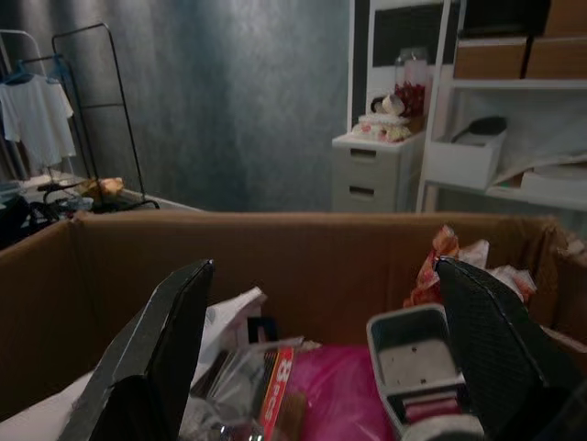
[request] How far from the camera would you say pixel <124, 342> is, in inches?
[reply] 2.9 inches
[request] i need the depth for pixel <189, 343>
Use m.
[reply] 0.082 metres
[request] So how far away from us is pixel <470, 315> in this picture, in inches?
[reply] 3.4 inches
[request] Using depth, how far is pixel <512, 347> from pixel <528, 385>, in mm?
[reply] 7 millimetres
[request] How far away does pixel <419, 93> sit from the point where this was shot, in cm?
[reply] 138.7 centimetres
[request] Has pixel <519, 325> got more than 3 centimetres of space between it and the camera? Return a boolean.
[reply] True
